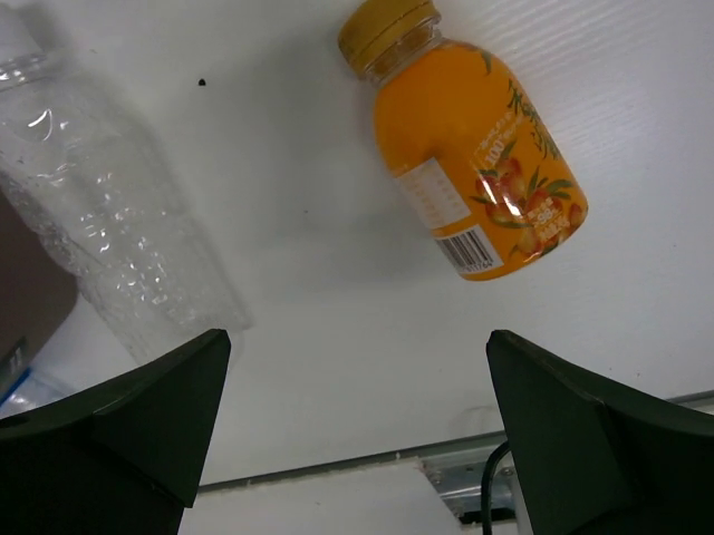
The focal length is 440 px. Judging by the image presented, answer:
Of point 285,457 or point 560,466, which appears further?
point 285,457

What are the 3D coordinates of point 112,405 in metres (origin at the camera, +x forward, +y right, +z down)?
(0.082, -0.048, 0.025)

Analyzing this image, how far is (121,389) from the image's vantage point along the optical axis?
0.091 m

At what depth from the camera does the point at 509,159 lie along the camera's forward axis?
0.511 feet

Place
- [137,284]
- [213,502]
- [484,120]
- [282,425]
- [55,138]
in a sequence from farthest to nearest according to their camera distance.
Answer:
[213,502] → [282,425] → [137,284] → [55,138] → [484,120]

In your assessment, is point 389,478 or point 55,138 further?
point 389,478

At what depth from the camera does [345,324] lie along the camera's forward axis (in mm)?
299

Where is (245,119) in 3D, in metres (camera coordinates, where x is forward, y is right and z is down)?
(0.221, -0.060, -0.078)

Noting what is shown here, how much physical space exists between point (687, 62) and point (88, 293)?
1.185 feet

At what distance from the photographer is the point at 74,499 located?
0.069 meters

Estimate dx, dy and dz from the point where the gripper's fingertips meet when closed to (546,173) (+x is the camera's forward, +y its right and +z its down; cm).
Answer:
(1.0, 6.9, -5.8)

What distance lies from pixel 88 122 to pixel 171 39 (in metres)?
0.070

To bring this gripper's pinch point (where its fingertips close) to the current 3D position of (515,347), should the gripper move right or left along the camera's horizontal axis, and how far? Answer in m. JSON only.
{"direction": "right", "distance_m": 0.045}

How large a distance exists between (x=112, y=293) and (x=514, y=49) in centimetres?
29.0

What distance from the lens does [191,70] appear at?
0.687ft

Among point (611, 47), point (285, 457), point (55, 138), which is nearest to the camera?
point (611, 47)

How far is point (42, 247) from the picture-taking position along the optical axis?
0.870 ft

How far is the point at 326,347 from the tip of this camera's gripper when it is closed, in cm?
17.0

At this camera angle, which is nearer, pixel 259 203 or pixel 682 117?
pixel 682 117

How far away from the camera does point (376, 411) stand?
354mm

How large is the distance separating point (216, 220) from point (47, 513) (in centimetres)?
20.9

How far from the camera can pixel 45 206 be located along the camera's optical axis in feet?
0.869

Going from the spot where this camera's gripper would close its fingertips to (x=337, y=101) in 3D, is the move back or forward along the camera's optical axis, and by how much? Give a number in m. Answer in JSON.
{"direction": "forward", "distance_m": 0.063}

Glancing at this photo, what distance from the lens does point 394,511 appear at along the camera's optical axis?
0.437m

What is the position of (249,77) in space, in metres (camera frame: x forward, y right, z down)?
(0.209, -0.055, -0.094)

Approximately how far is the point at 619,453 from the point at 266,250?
0.740 feet

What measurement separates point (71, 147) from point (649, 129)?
0.980 ft
